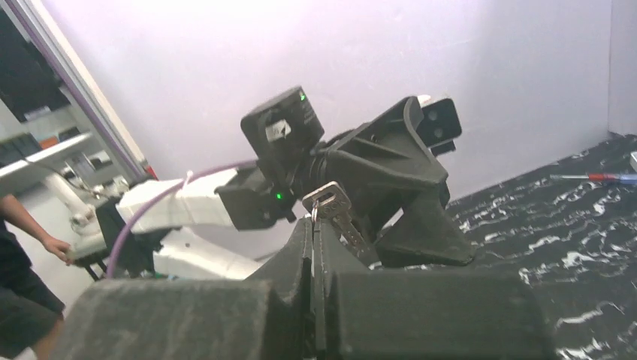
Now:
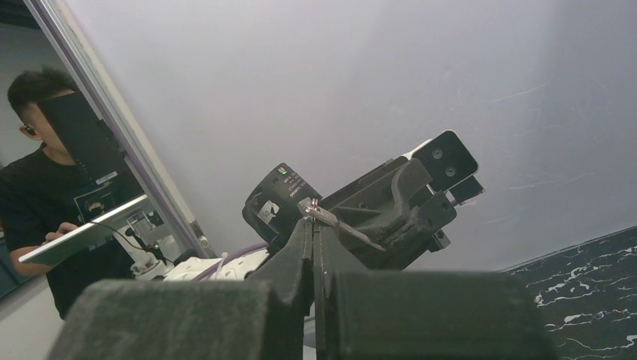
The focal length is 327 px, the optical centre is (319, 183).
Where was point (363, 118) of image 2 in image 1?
[318, 57]
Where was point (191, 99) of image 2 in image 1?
[136, 26]
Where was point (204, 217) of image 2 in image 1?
[154, 157]
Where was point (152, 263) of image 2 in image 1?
[93, 215]
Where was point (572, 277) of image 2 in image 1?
[494, 206]
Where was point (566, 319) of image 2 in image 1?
[486, 237]
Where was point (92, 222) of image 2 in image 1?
[26, 160]
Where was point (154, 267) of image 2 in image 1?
[96, 219]
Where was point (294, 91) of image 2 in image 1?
[249, 24]
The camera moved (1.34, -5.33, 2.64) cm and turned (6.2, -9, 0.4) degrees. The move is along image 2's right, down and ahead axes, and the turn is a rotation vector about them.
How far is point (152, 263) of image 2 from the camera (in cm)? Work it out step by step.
Match in image 1: (93, 215)
Lens distortion: small
Without the rotation = (93, 215) rotated by (-6.2, 9, -0.4) degrees = (160, 248)
Parallax in y = 248 − 263 = -15 px
Pixels from centre = 248 − 183 = 65 px
Depth = (focal length × move down − pixels from centre × move ahead) ÷ parallax = (327 × (-5.33) − 65 × 2.64) ÷ (-15) = (-1742.91 − 171.6) ÷ (-15) = -1914.51 ÷ (-15) = 127.6 cm
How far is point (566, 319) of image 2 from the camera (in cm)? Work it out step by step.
Match in image 1: (486, 237)
Lens distortion: small
Without the rotation = (486, 237) rotated by (-6.2, 9, -0.4) degrees = (563, 280)
Parallax in y = 280 − 319 = -39 px
Pixels from centre = 280 − 183 = 97 px
Depth = (focal length × move down − pixels from centre × move ahead) ÷ parallax = (327 × (-5.33) − 97 × 2.64) ÷ (-39) = (-1742.91 − 256.08) ÷ (-39) = -1998.99 ÷ (-39) = 51.3 cm
